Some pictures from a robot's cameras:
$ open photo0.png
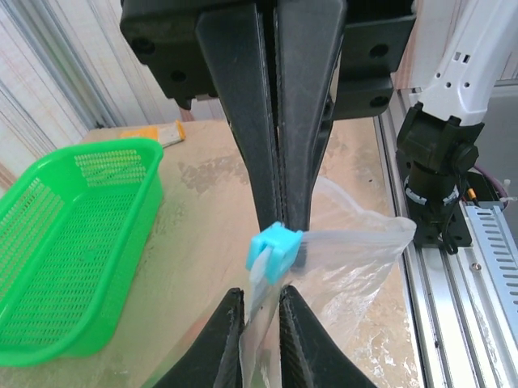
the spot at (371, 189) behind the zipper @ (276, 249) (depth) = 43.6 cm.
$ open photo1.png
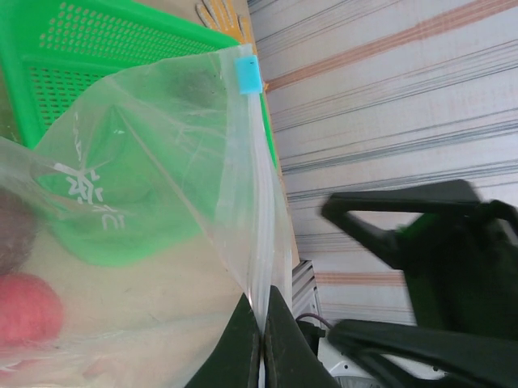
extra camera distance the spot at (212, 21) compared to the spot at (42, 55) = 27.1 cm.
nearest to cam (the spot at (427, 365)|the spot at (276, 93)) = The spot at (427, 365).
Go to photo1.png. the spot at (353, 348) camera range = 11.8 cm.
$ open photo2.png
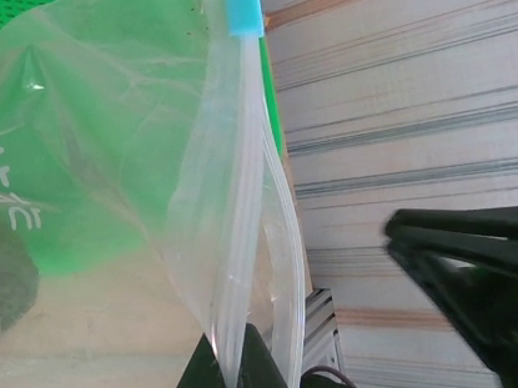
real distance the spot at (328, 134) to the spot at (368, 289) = 26.6 cm.
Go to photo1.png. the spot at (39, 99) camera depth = 33.3 cm.
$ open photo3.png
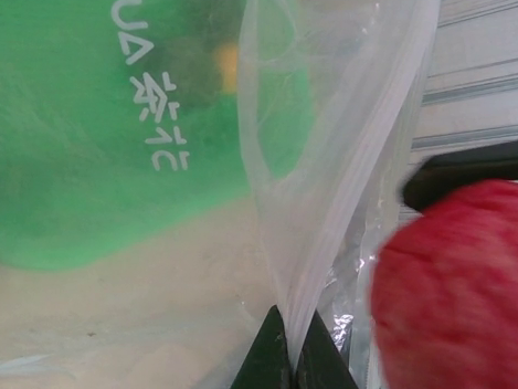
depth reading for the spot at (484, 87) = 63.0 cm.
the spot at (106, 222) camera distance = 27.0 cm.
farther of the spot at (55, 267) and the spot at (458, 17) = The spot at (458, 17).
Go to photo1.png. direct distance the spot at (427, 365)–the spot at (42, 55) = 42.5 cm.
